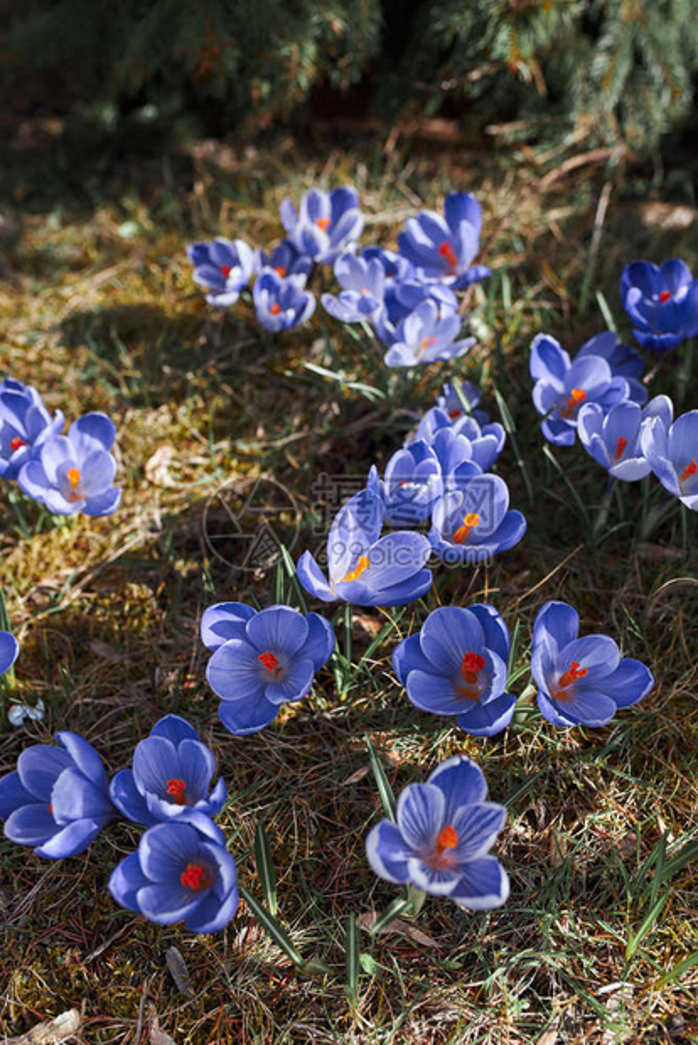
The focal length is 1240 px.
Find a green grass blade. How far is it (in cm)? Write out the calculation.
Position in the image: (265, 867)
Edges: (258, 823), (273, 914)
Size in pixels = sqrt((273 - 258)**2 + (914 - 823)**2) = 92 px
True size ~ 3.7 cm
Distance = focal length * true size / size in pixels = 1240 * 3.7 / 92 = 49.9 cm
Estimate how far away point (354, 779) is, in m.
0.552
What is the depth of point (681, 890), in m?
0.519
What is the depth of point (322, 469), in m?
0.689
